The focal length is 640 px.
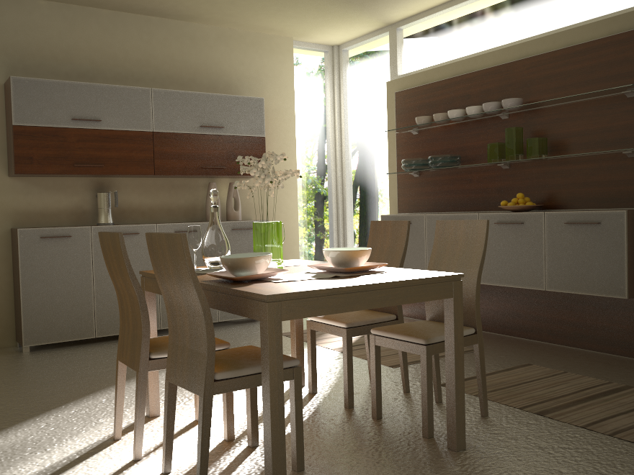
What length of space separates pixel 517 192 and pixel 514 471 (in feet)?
9.88

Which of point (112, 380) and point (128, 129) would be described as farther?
point (128, 129)

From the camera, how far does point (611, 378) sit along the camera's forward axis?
3959 millimetres

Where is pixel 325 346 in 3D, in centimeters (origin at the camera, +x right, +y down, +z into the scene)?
(7, 87, 512)

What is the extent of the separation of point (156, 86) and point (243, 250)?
178 cm

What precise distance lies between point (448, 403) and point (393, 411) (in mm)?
630

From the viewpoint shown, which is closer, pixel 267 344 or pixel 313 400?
pixel 267 344

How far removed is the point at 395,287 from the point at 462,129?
133 inches

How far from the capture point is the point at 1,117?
539 cm

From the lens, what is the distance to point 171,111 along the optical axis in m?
5.86

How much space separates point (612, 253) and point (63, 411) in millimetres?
3508

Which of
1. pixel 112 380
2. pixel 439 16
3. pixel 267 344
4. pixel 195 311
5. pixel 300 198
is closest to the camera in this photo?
pixel 267 344

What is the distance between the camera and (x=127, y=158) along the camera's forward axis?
5645 mm

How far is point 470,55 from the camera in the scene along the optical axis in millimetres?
5721

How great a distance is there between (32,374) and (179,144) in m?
2.43

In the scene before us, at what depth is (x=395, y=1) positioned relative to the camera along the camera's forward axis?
5850mm

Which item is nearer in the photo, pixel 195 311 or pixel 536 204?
pixel 195 311

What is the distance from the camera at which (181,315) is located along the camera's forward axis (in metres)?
2.58

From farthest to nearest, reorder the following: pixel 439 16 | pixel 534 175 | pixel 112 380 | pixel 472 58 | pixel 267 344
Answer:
pixel 439 16
pixel 472 58
pixel 534 175
pixel 112 380
pixel 267 344

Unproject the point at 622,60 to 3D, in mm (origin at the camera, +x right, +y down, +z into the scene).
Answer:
(2105, -1222, 4390)

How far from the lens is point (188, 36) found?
6.30 meters

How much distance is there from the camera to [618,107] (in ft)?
14.6

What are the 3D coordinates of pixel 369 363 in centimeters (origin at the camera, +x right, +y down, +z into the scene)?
(33, 79, 403)
